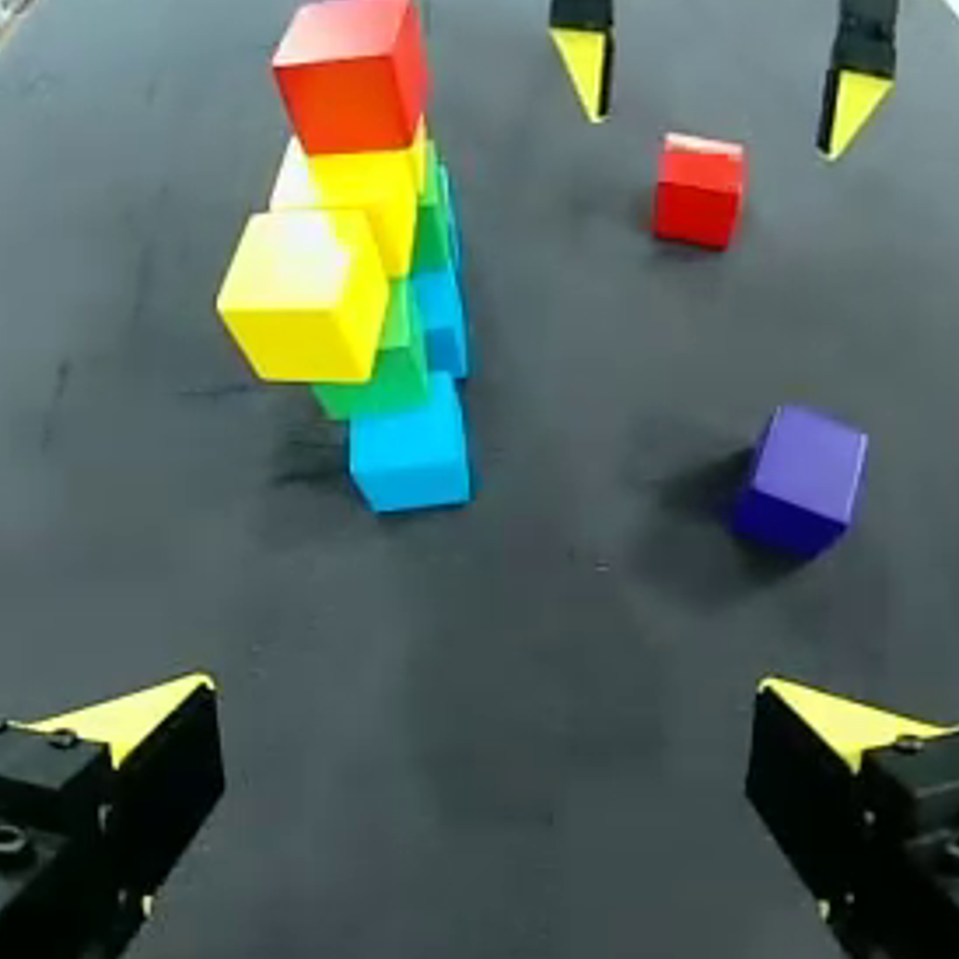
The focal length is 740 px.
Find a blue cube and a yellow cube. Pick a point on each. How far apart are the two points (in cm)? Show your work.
Blue cube: pixel (404, 460), depth ≈ 20.3 cm
Yellow cube: pixel (302, 285), depth ≈ 15.9 cm
Offset across the image ≈ 4.5 cm
Depth offset = 20.3 - 15.9 = 4.4 cm
Total distance = √(offset across the image² + depth offset²) = √(4.5² + 4.4²) = 6.3 cm
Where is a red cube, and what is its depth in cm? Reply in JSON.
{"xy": [701, 176], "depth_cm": 24.7}
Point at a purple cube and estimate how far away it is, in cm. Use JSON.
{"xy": [803, 491], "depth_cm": 18.7}
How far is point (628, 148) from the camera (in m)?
0.30
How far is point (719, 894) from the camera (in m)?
0.16
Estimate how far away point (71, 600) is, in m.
0.22
